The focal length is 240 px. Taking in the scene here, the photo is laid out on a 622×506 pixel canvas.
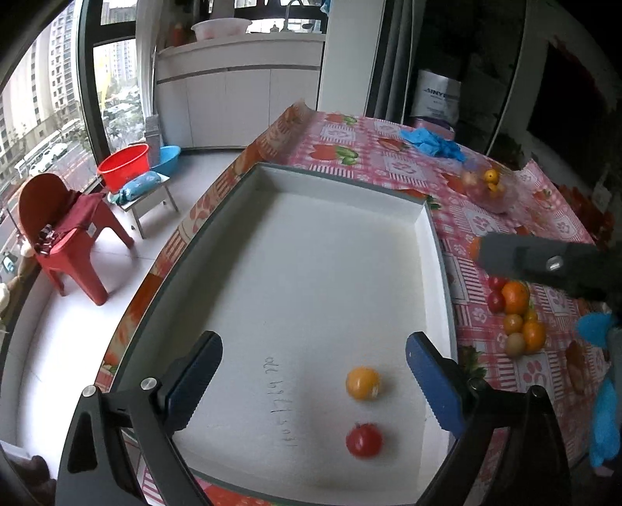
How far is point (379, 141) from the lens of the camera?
1.553ft

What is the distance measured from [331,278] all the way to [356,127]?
0.486 meters

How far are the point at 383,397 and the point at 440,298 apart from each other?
0.307 feet

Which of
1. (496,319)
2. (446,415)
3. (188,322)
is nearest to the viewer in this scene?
(446,415)

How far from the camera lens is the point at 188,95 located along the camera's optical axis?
114.0 cm

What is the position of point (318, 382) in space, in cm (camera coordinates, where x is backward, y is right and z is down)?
(-15.1, 0.4, 7.9)

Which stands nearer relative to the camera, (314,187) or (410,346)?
(410,346)

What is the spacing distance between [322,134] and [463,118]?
1.643m

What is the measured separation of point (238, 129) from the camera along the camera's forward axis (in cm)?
137.4

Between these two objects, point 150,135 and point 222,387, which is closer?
point 222,387

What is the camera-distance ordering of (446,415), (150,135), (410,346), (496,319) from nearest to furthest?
(446,415) < (410,346) < (496,319) < (150,135)

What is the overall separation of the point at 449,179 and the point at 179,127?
5.752 ft

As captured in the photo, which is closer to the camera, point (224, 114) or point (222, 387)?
point (222, 387)

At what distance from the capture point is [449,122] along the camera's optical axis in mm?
1112

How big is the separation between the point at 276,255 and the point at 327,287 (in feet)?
0.186

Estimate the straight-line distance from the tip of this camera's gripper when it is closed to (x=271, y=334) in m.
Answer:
0.053

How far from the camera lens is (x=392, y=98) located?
1.022 m

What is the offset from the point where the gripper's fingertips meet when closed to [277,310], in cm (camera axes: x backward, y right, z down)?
(-5.4, -2.8, -0.1)

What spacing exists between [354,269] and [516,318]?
0.186 m

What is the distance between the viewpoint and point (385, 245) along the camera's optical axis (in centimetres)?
24.8

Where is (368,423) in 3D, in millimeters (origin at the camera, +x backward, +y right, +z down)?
(-134, 37, 106)

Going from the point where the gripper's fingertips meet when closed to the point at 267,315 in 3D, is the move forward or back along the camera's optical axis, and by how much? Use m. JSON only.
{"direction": "forward", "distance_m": 0.050}

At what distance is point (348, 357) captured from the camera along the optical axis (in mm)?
165

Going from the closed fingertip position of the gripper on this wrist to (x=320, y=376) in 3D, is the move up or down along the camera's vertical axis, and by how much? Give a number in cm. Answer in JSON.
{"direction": "down", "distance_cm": 4.1}

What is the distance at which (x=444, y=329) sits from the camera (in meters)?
0.160

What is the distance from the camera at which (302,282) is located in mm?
205

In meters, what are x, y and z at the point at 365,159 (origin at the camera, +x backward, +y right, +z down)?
(-0.394, 0.092, -0.192)
